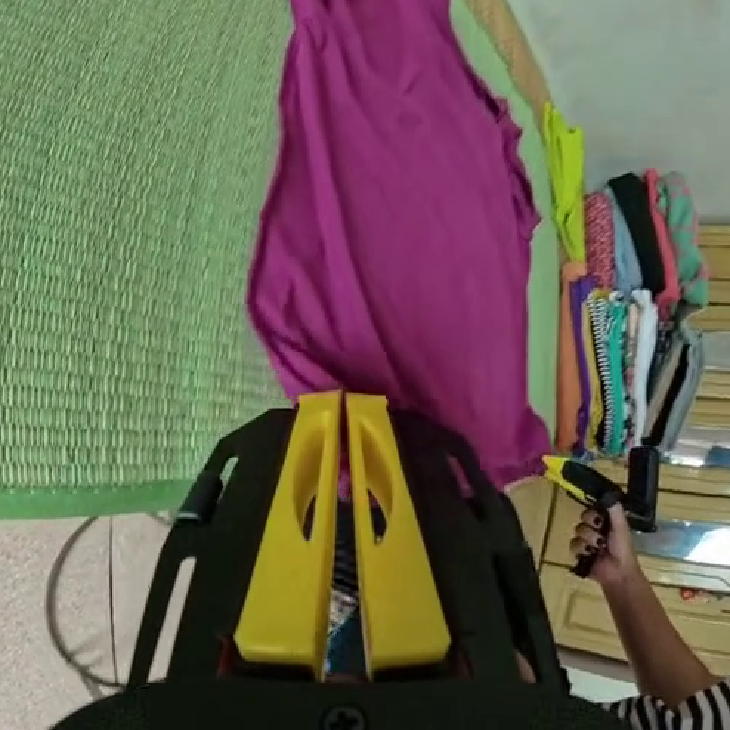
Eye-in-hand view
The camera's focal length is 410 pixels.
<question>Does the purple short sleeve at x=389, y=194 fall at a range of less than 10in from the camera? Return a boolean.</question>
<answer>False</answer>
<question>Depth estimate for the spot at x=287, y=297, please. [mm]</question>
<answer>The distance between the lens and the spot at x=287, y=297 is 269mm.</answer>
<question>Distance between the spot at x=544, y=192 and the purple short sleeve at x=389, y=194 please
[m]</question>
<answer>The Euclidean distance from the spot at x=544, y=192 to the purple short sleeve at x=389, y=194 measures 0.599m.</answer>
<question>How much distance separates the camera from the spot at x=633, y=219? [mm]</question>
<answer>The range from the camera to the spot at x=633, y=219 is 1154mm.</answer>
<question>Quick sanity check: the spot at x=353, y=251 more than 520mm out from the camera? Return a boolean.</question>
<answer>False</answer>
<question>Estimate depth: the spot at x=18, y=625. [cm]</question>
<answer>The distance between the lens and the spot at x=18, y=625 is 51.3cm.</answer>
